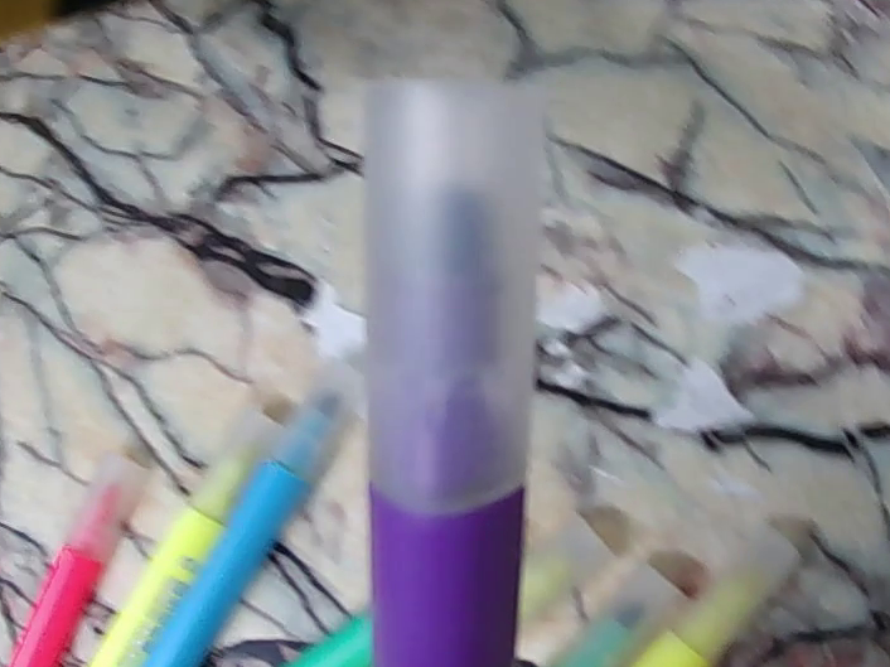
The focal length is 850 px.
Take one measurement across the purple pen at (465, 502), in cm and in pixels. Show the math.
True size ≈ 1.3 cm
Opposite edges: (371, 502), (523, 502)
Apparent size = 523 - 371 = 152 px
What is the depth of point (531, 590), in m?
0.213
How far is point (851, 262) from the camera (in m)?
0.222
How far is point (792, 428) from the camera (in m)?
0.210
